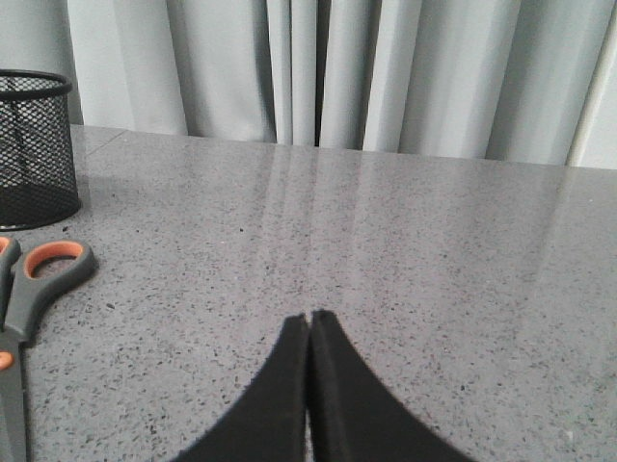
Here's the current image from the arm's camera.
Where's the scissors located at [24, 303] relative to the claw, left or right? left
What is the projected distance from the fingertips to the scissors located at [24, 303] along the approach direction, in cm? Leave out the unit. 11.8
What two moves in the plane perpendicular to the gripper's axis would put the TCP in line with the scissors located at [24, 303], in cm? 14.7 left; 5.5 down
